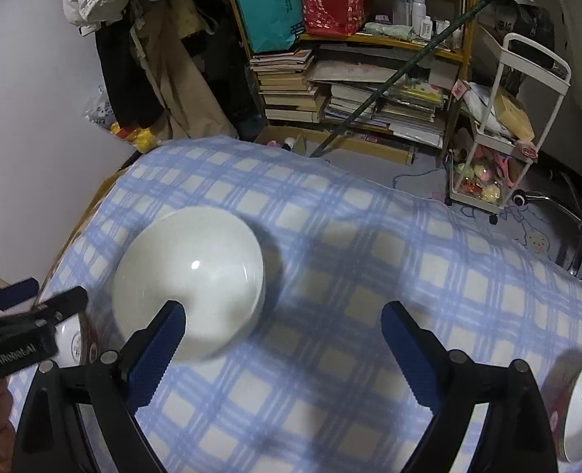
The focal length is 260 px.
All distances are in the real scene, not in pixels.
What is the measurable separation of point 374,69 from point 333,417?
0.849 m

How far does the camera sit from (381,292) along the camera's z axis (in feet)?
0.679

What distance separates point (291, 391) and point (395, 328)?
125 mm

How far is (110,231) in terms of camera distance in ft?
0.975

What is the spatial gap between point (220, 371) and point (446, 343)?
196 mm

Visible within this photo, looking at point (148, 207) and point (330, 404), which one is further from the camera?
point (148, 207)

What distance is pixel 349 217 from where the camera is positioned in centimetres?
25.4

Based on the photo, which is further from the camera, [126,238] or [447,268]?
[126,238]

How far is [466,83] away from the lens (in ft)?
1.510

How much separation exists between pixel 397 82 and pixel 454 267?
66.5 cm

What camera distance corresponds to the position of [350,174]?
1.082ft

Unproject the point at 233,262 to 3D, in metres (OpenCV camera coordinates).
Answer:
(-0.050, 0.023, 0.218)

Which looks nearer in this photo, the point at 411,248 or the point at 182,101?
the point at 411,248

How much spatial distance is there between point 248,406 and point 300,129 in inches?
34.53

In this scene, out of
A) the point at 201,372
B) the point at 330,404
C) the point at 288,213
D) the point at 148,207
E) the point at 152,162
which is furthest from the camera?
the point at 152,162

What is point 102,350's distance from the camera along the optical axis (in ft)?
0.675

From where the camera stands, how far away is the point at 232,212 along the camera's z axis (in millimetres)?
273

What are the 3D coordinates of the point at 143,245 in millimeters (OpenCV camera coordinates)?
(-135, 8, 207)

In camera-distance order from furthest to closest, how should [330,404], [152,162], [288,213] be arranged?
[152,162], [288,213], [330,404]

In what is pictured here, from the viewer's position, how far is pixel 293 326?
204 mm

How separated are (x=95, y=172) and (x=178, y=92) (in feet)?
1.716

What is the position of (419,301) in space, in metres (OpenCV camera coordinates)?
(0.113, 0.057, 0.200)

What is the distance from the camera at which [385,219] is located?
0.800 ft
